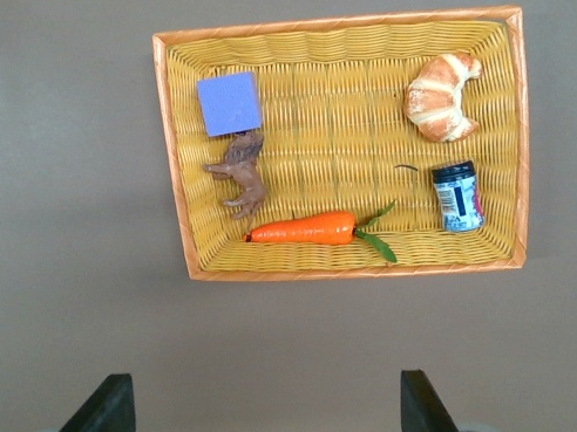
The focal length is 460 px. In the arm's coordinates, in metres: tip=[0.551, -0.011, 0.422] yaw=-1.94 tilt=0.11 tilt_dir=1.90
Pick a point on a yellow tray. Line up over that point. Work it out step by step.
Yellow tray: at (174, 153)
Where the gripper would land: (315, 199)
Gap right in the image ≈ -0.155 m
Gap up in the image ≈ 0.062 m
Image right, in the arm's axes = (cos(yaw), sin(yaw)) = (cos(-1.94), sin(-1.94)) = (-0.361, -0.933)
Image up, in the arm's axes = (-sin(yaw), cos(yaw)) = (0.933, -0.361)
Move = gap right × image right + gap up × image up = -0.155 × (-0.361, -0.933) + 0.062 × (0.933, -0.361) = (0.114, 0.122) m
New position = tip + move = (0.551, -0.011) + (0.114, 0.122) = (0.665, 0.111) m
Length of the move = √(0.114² + 0.122²) = 0.167 m
Lined up already (within 0.02 m)? 0.167 ≥ 0.02, so no
